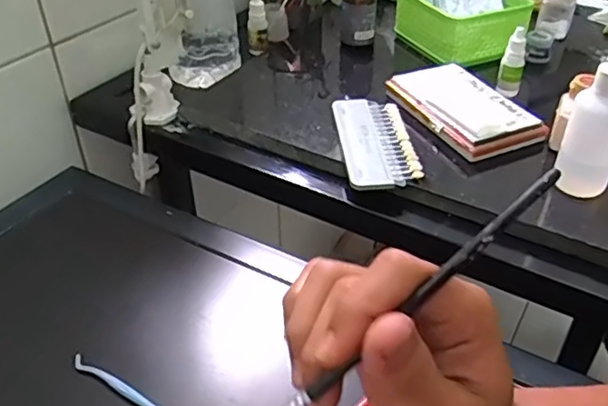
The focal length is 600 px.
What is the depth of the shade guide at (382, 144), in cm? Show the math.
Edges: (364, 99), (385, 189)
Actual size ≈ 8.9 cm
Size in pixels = sqrt((385 - 364)^2 + (189 - 99)^2) = 92 px
Depth = focal length * actual size / size in pixels = 600 * 8.9 / 92 = 58.0 cm
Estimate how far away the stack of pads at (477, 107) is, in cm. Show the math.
Edges: (385, 83), (547, 134)
Actual size ≈ 17.6 cm
Size in pixels = sqrt((547 - 385)^2 + (134 - 83)^2) = 170 px
Depth = focal length * actual size / size in pixels = 600 * 17.6 / 170 = 62.1 cm
